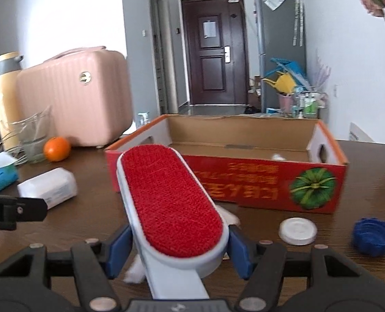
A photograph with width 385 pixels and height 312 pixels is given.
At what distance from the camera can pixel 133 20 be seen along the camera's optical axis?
270.1 cm

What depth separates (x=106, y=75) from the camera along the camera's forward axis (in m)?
0.52

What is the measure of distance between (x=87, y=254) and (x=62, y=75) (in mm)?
554

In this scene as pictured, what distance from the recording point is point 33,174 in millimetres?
475

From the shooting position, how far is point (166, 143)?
548 millimetres

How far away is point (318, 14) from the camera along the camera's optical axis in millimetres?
1802

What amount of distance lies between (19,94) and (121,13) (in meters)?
2.38

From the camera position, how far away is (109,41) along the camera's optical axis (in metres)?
2.59

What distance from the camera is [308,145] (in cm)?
47.8

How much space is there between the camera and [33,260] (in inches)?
2.73

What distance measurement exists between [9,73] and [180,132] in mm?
558

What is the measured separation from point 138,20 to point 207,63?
1.97 metres

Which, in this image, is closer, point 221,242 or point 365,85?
point 221,242

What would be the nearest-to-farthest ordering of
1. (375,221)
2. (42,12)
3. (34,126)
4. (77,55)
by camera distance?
1. (375,221)
2. (77,55)
3. (34,126)
4. (42,12)

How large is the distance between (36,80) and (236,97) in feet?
14.50

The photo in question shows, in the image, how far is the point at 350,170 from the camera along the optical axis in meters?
0.40

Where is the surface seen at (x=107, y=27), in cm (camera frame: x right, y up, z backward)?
(-93.9, 148.0, -252.1)

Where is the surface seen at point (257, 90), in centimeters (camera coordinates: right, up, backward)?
(100.1, 101.8, -377.9)

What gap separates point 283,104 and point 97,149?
8.013ft

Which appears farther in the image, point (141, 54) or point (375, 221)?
point (141, 54)

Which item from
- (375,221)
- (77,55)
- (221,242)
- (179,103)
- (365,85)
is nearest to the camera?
(221,242)

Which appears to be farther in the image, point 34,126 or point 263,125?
point 34,126

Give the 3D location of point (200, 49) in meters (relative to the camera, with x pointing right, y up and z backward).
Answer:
(0.154, 2.007, -4.507)
